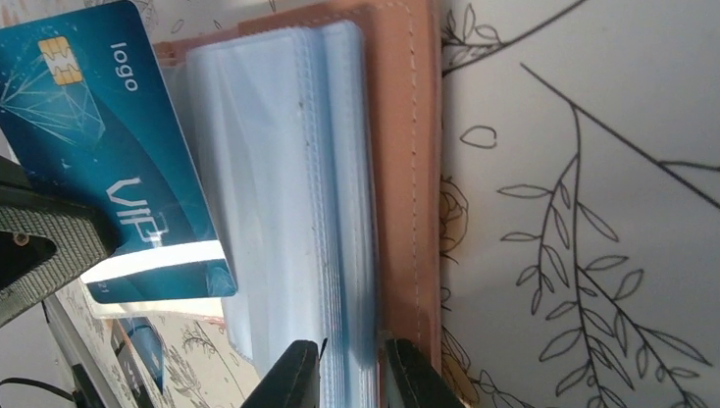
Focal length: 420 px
**What is the Euclidean distance between the blue VIP credit card at (99, 160) and the leather at (409, 149)?**
9.0 centimeters.

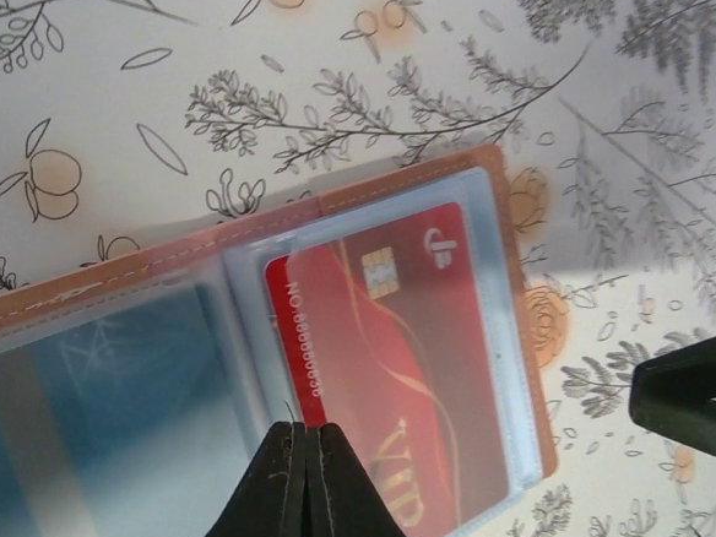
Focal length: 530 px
**What is the Euclidean distance between the red VIP card at (415, 336) and the blue card at (70, 410)?**
7.9 centimeters.

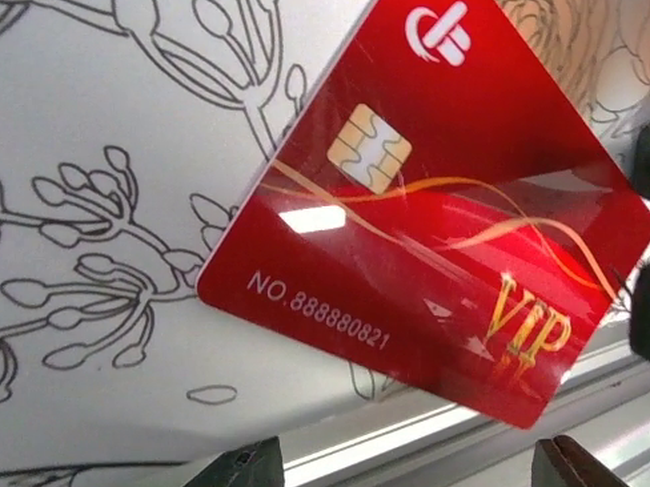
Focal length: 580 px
**What is the Euclidean distance between point (604, 101) and the red credit card at (432, 205)?**
3.9 centimeters.

